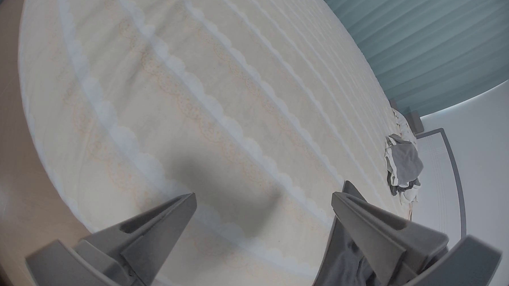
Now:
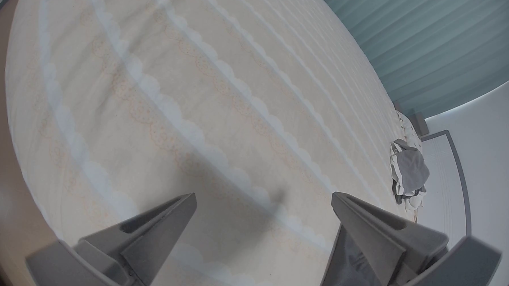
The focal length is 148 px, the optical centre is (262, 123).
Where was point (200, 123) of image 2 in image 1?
[219, 98]
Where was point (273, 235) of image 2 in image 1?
[281, 202]
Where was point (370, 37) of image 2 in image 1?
[367, 36]
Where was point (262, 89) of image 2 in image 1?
[269, 75]
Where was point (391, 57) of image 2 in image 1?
[387, 56]
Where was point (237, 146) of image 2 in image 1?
[250, 120]
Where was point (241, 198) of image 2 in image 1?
[254, 165]
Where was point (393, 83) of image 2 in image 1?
[389, 82]
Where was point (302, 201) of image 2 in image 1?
[305, 174]
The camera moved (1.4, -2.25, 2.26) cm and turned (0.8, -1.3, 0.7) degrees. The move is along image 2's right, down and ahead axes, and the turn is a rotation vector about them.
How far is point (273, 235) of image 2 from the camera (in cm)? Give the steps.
Match in image 1: (281, 202)
Lens distortion: too large to triangulate
Depth by eye ≈ 12.5 cm
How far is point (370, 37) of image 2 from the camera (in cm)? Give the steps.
Match in image 1: (367, 36)
Lens distortion: too large to triangulate
Depth by eye ≈ 106.8 cm
